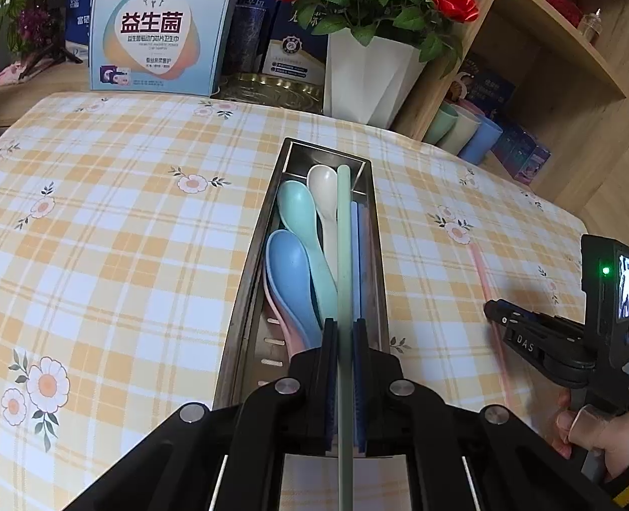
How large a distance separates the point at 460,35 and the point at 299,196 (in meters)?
0.349

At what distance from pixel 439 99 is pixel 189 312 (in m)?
0.447

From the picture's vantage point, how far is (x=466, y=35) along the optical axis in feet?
1.046

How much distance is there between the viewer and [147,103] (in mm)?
372

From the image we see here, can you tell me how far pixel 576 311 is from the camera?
32.4 cm

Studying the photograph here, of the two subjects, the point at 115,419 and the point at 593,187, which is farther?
the point at 593,187

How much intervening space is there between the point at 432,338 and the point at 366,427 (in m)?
0.192

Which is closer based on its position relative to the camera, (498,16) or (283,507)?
(283,507)

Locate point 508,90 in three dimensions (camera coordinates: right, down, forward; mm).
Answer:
(510, -444, 621)

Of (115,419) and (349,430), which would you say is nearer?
(349,430)

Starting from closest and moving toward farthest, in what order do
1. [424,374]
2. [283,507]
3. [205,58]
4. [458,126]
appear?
[283,507] → [424,374] → [205,58] → [458,126]

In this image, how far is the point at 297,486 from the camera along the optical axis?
0.479ft

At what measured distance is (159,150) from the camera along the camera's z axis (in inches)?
12.17

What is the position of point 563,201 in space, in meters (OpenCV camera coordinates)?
(0.595, -0.129, 0.556)

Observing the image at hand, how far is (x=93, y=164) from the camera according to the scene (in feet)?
0.876

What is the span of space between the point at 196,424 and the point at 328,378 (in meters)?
0.042

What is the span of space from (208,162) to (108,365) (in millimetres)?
233

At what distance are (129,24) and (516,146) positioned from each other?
88.7 cm

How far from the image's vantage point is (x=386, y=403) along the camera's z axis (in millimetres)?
78

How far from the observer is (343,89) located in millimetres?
432

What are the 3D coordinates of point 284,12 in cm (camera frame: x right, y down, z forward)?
(-7.8, -50.9, 50.2)

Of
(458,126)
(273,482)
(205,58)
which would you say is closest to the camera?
(273,482)

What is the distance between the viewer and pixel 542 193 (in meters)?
0.600
